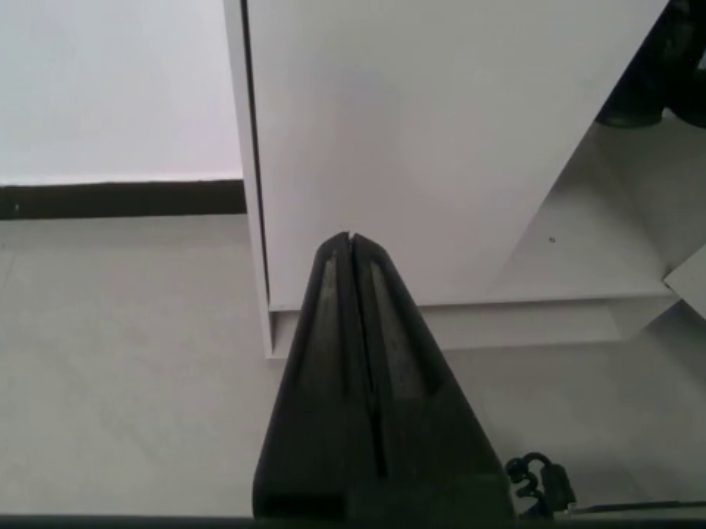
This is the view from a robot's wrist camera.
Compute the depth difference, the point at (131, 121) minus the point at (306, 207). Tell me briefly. 219 millimeters more distance.
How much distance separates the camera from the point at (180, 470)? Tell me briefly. Roughly 576 millimeters from the viewpoint.
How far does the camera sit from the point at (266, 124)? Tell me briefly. Close to 350 millimeters.
